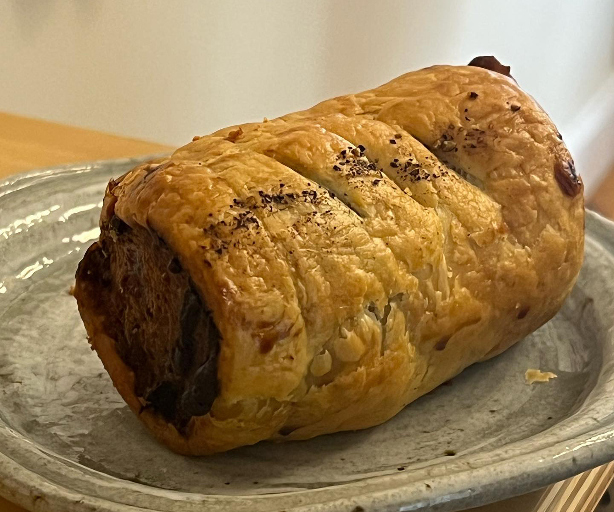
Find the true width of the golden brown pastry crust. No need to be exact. 0.06 m
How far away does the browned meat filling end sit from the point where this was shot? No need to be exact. 0.24 m
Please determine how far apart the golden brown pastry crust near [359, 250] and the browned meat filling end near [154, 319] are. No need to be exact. 0.04 m
